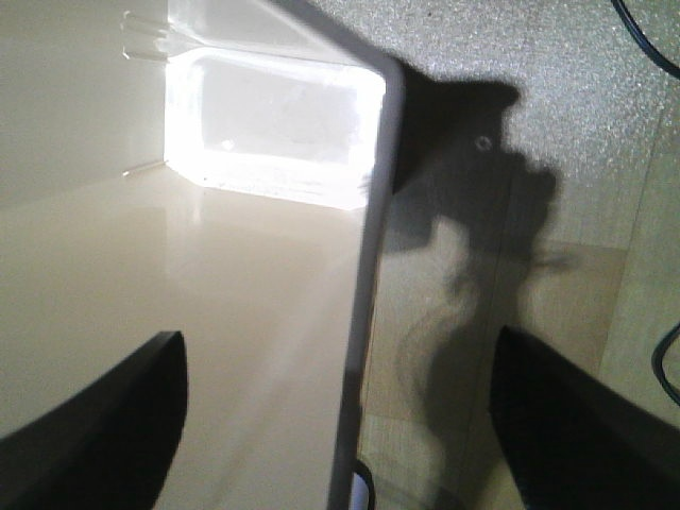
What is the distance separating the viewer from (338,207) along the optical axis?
611 mm

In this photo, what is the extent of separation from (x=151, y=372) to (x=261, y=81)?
0.50 metres

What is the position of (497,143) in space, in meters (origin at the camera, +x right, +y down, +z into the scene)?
(0.162, -0.099, 0.552)

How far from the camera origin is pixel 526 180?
55.7 centimetres

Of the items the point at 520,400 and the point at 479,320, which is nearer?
the point at 520,400

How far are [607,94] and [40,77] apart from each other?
497mm

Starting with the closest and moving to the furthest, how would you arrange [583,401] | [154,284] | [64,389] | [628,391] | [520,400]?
[583,401], [520,400], [64,389], [154,284], [628,391]

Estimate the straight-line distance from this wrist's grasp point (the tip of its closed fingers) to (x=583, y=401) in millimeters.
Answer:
52

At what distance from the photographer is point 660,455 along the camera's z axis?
70 mm

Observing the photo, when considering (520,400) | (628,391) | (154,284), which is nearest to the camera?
(520,400)

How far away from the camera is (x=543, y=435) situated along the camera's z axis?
9.7 centimetres

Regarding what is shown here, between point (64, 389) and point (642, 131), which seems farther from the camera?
point (642, 131)

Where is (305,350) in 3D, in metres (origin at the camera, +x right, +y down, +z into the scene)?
(-0.022, 0.065, 0.307)

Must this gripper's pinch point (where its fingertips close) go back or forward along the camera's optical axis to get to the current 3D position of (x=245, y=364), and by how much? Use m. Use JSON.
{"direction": "forward", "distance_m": 0.175}

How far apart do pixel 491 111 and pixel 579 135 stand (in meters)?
0.09

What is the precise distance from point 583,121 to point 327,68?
0.27 m

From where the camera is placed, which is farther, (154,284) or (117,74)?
(117,74)

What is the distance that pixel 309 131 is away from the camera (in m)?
0.57

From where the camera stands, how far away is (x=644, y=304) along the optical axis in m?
0.57

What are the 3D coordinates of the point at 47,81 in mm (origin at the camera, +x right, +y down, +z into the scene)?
(-214, -114, 382)

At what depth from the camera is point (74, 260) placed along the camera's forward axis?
36.7 centimetres

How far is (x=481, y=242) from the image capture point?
583 mm

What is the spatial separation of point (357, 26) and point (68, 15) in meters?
0.28

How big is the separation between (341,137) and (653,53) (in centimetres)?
31.1

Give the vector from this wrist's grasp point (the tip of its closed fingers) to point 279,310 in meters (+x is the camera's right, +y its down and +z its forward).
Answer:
(-0.042, 0.018, 0.226)

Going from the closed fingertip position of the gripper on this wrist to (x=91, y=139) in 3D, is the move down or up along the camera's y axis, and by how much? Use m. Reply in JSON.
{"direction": "up", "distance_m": 0.118}

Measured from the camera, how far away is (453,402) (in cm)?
64.2
